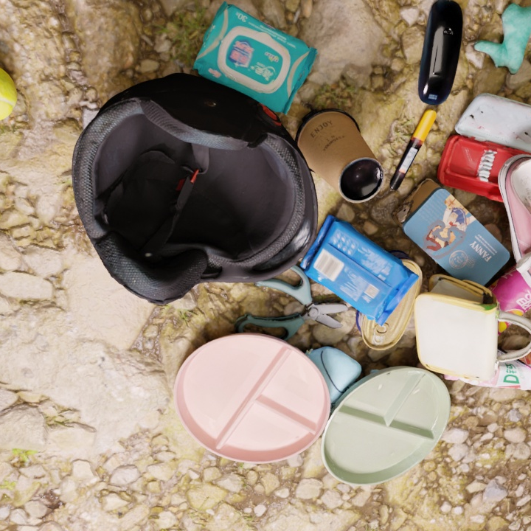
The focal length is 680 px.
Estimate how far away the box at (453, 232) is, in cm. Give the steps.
Edge pixels: (409, 196), (493, 276)
Physical size parallel to the image plane: about 17.2 cm
Size in the image = sqrt((493 - 409)^2 + (276 - 196)^2) = 116 px
Distance from the camera = focal length * physical size / size in the image = 680 * 17.2 / 116 = 100.8 cm
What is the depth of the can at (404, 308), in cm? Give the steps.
Edge pixels: (414, 261), (368, 347)
Physical size parallel to the image plane: about 14.6 cm
Size in the image = sqrt((414 - 368)^2 + (347 - 261)^2) = 98 px
Distance from the camera = focal length * physical size / size in the image = 680 * 14.6 / 98 = 101.3 cm
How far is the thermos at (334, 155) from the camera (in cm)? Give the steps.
Edge pixels: (312, 111), (365, 202)
Physical size parallel to the image plane: about 13.5 cm
Size in the image = sqrt((365 - 312)^2 + (202 - 111)^2) = 105 px
Distance from the camera = focal length * physical size / size in the image = 680 * 13.5 / 105 = 87.4 cm
